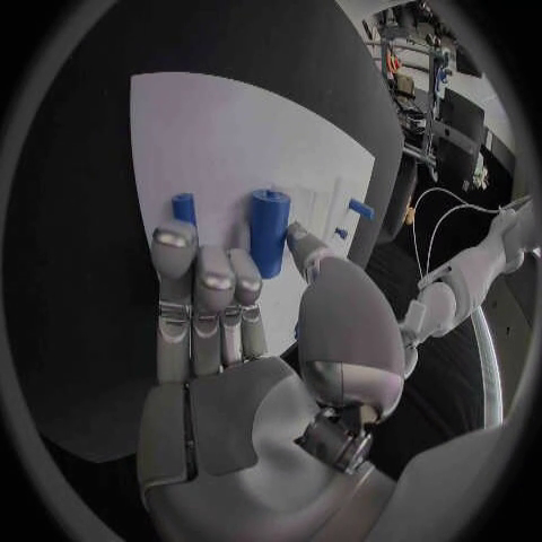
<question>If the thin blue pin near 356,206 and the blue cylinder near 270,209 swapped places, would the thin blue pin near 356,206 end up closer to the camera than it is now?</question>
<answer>yes</answer>
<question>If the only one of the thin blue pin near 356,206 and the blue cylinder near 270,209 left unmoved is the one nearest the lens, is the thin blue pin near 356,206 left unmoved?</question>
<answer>no</answer>
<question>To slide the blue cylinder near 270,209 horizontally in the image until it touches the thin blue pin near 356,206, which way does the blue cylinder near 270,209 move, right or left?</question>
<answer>right</answer>
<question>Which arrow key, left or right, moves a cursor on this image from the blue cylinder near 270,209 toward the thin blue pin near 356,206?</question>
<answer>right</answer>
